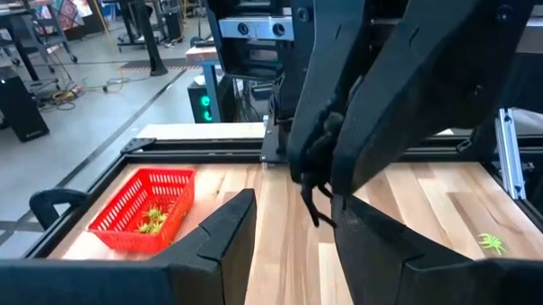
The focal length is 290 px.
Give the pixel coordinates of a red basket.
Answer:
(147, 210)

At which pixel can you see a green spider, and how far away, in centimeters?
(491, 243), 40.1 centimeters

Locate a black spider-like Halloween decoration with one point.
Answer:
[315,174]

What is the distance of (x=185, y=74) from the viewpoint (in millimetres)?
4083

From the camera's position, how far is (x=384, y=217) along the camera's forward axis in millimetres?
82

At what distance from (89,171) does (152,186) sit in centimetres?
202.5

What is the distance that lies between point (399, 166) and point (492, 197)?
0.503 ft

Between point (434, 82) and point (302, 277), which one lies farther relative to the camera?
point (302, 277)

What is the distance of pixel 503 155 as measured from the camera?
0.496 meters

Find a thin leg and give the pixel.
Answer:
[313, 210]

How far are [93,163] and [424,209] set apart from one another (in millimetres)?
2444

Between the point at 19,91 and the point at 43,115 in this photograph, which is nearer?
the point at 19,91

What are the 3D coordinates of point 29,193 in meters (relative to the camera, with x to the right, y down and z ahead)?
(-1.696, 0.286, 2.002)

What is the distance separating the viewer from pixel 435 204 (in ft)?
1.554

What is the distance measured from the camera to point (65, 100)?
352.1 cm

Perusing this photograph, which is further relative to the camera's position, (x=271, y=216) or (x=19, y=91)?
(x=19, y=91)

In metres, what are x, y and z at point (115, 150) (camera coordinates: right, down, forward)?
(-1.316, -0.019, 2.430)

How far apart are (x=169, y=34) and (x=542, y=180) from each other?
5.796 meters

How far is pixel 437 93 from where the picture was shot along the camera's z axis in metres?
0.095

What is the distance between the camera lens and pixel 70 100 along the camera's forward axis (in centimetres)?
350.4

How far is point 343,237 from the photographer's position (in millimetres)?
91
